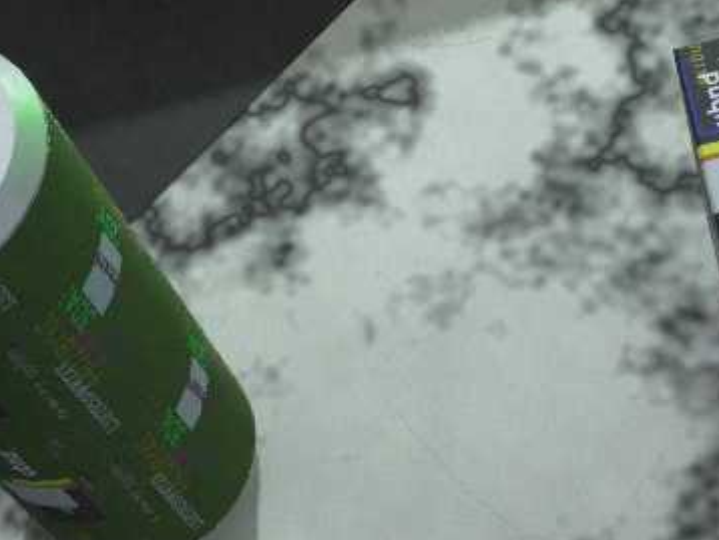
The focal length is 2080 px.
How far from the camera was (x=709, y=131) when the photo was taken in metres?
0.392

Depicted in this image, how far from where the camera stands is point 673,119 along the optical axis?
479 millimetres

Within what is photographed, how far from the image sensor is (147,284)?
0.400 m

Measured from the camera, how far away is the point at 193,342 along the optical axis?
0.425m

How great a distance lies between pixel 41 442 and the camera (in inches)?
15.65

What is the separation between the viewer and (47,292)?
36.4 centimetres

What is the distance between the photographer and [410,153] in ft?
1.616

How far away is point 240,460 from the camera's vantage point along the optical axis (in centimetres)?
45.1

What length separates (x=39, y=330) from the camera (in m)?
0.369
